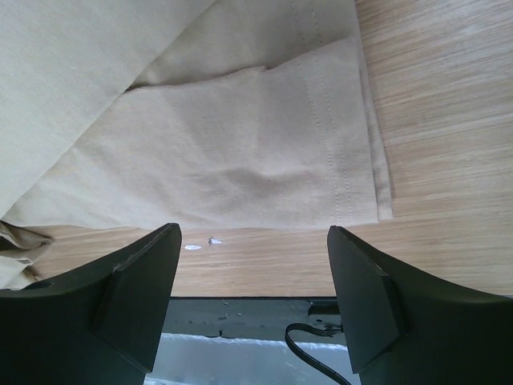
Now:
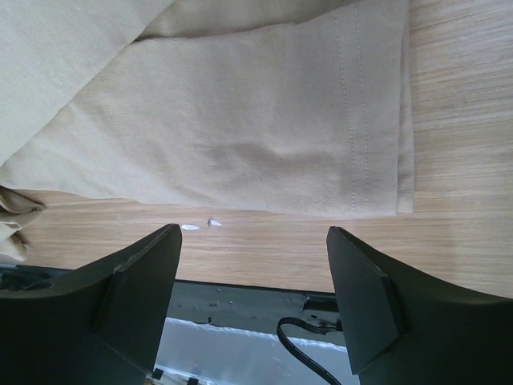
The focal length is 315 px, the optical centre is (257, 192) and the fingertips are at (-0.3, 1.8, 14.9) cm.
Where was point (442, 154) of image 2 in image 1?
[413, 164]
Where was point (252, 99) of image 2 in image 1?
[236, 131]
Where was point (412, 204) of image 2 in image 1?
[391, 211]
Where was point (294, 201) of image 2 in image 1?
[285, 217]
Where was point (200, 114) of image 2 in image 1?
[191, 148]
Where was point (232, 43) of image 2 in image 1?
[212, 87]
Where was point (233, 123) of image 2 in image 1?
[222, 153]
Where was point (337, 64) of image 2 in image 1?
[306, 99]
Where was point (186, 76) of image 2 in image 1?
[174, 117]
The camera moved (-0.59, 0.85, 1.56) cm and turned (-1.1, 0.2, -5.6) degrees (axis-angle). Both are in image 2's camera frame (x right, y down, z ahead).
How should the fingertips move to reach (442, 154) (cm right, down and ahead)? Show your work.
Match in image 1: (413, 164)
Lens distortion: small
Corrected for the turn = (413, 164) rotated by (1.1, -0.2, 5.6) degrees = (414, 173)
Shift in x = 414 − 442 = -28 px
Pixels from centre = 414 − 257 = 157 px
Depth = (focal length × move right − pixels from centre × move ahead) / shift = (315 × (-0.59) − 157 × 1.56) / (-28) = (-185.85 − 244.92) / (-28) = -430.77 / (-28) = 15.4 cm
Right of the camera ≈ 9.2 cm
Down from the camera ≈ -1.9 cm
From the fingertips = (right, down, depth) − fingertips = (9.2, -1.9, 15.4) − (-0.3, 1.8, 14.9) = (9.5, -3.7, 0.5) cm
Is that point where the fingertips would close? no
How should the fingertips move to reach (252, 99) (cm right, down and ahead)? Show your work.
Match in image 1: (236, 131)
Lens distortion: small
Corrected for the turn = (236, 131) rotated by (1.1, -0.2, 5.6) degrees = (241, 123)
Shift in y = 123 − 99 = 24 px
Pixels from centre = 123 − 192 = -69 px
Depth = (focal length × move down − pixels from centre × move ahead) / shift = (315 × 0.85 − (-69) × 1.56) / 24 = (267.75 − (-107.64)) / 24 = 375.39 / 24 = 15.6 cm
Right of the camera = (x − centre x) × depth / focal length = (252 − 257) × 15.6 / 315 = -0.2 cm
Down from the camera = (y − centre y) × depth / focal length = (99 − 192) × 15.6 / 315 = -4.6 cm
From the fingertips = (right, down, depth) − fingertips = (-0.2, -4.6, 15.6) − (-0.3, 1.8, 14.9) = (0.1, -6.4, 0.7) cm
Is that point where the fingertips would close? no
